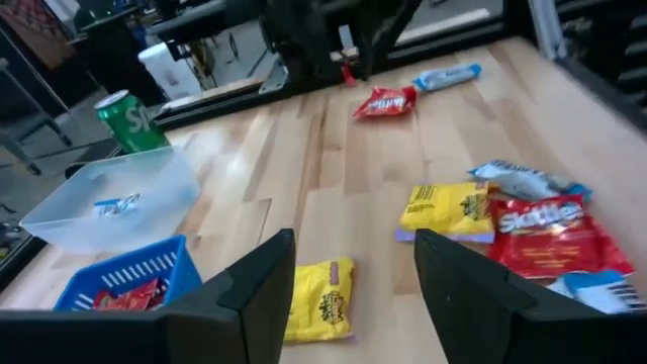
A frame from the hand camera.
**Question:** Which side edge of the image, left or right, would the blue basket located at <160, 261> reach if pushed sideways along the longest route out?
**Answer:** right

**Question:** To push the blue basket located at <160, 261> off the farther of the photo's left and right edges, which side of it do I poke, left or right?
**Answer:** left

**Question:** Suppose you skip the red candy located at <389, 101> except when it is farther from the camera than the yellow candy located at <317, 322>. Do you skip the red candy located at <389, 101>?
**Answer:** no

**Question:** Does the red candy located at <389, 101> miss out on being the less distant of it and the yellow candy located at <317, 322> from the lens?
**Answer:** yes

**Question:** A graduated filter darkens the photo progressively toward its top edge. Which of the red candy located at <389, 101> or the yellow candy located at <317, 322> gets darkened more?
**Answer:** the red candy

